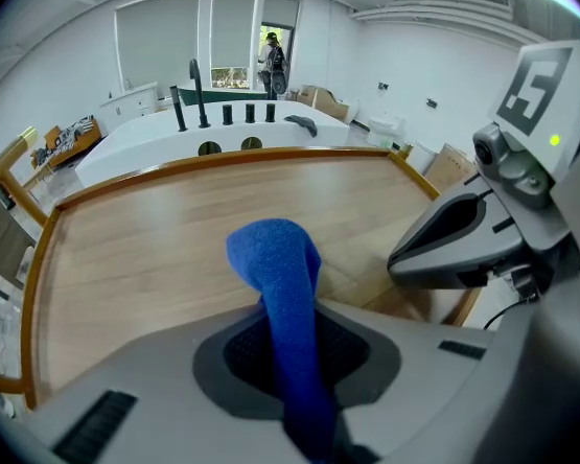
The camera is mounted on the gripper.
Going by depth from the camera, is the spot at <343, 134> the nearer one relative to the wooden desk at <146, 258>? Answer yes or no.

no

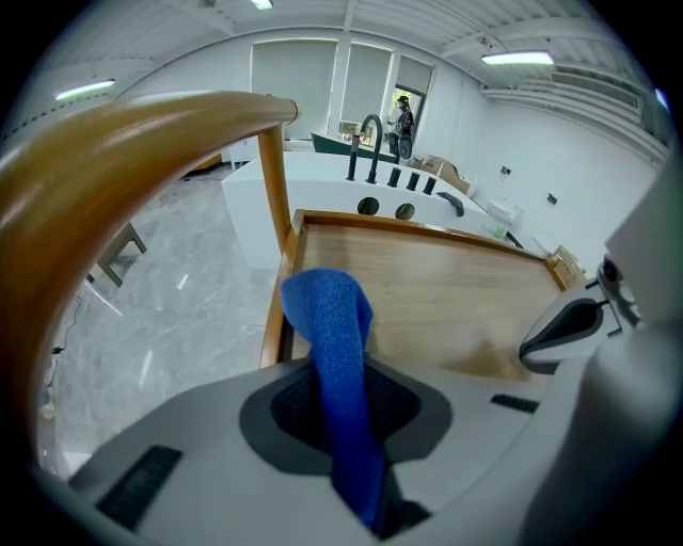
Going by depth from the camera, is the spot at <382, 160> the nearer one relative to the blue cloth at <332, 352>? Answer yes or no.

no

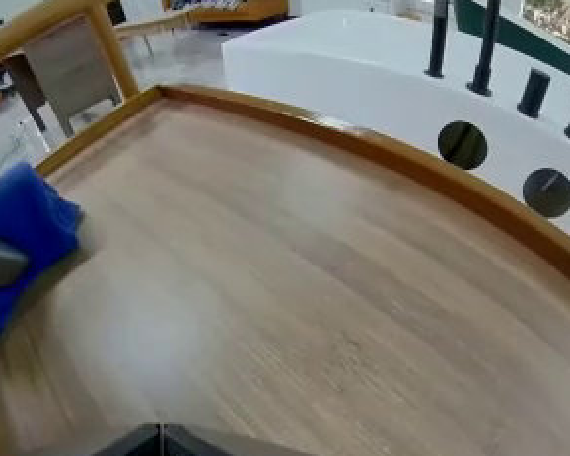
Going by depth from the camera, is the cloth at <46, 222> the nearer one relative to the spot at <312, 26>? Answer yes or no.

yes

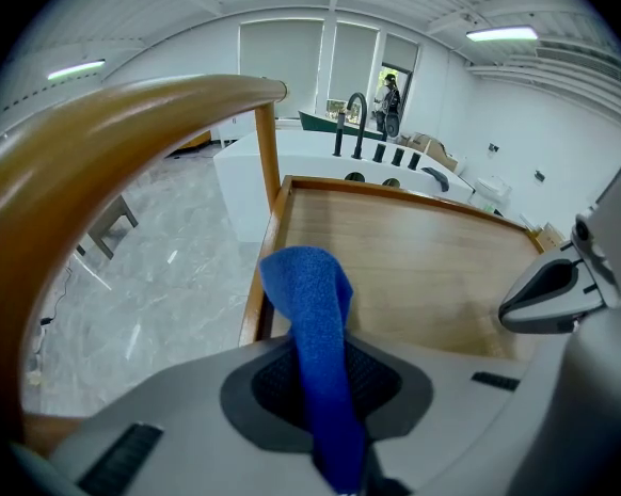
Going by depth from the camera, is the spot at <228, 249> the nearer one relative to the blue cloth at <320, 351>? Answer yes or no.

no

